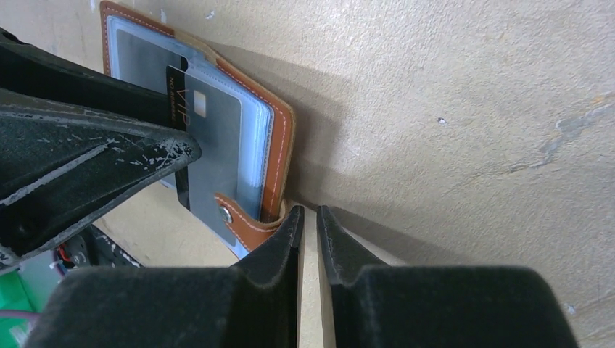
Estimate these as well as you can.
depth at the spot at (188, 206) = 18.8 cm
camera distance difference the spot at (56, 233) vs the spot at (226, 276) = 9.0 cm
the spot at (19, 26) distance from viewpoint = 26.2 cm
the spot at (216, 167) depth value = 15.6 cm
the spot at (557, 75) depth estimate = 8.8 cm
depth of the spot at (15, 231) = 12.0 cm
